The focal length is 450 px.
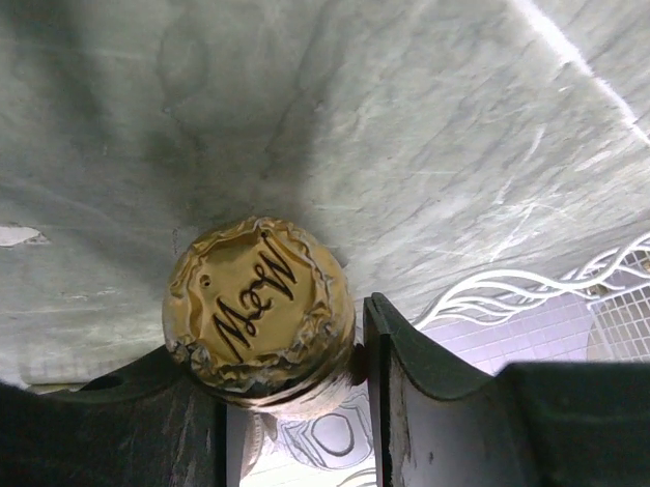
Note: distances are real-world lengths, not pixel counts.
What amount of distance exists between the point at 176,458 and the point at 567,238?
0.685 ft

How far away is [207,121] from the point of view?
0.201 ft

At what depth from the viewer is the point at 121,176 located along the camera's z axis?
69mm

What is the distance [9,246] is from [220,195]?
0.04 m

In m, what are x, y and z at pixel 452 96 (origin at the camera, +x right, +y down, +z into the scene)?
(0.020, -0.023, 0.071)

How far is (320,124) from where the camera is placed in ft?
0.23

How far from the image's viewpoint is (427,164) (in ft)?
0.30

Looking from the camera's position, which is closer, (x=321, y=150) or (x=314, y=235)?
(x=321, y=150)

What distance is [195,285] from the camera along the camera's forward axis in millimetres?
86

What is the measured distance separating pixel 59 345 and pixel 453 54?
6.32 inches

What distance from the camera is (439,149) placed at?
0.09 metres

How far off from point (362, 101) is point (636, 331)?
0.39 meters

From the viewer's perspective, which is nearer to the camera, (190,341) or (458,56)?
(458,56)

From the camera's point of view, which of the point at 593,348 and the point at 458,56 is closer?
the point at 458,56

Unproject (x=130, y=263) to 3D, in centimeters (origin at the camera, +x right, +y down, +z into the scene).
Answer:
(-4.4, 0.5, 10.3)

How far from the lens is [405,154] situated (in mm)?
86

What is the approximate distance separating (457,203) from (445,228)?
0.02 metres

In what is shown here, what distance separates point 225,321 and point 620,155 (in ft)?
0.36

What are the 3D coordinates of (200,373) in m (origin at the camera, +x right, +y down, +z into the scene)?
(-0.022, 0.023, 0.080)

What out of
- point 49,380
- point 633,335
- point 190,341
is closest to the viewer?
point 190,341

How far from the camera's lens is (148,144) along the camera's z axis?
0.06 meters

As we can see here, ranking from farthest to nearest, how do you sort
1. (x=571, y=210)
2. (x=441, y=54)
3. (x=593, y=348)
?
1. (x=593, y=348)
2. (x=571, y=210)
3. (x=441, y=54)

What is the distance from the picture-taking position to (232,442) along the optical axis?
10.1 cm
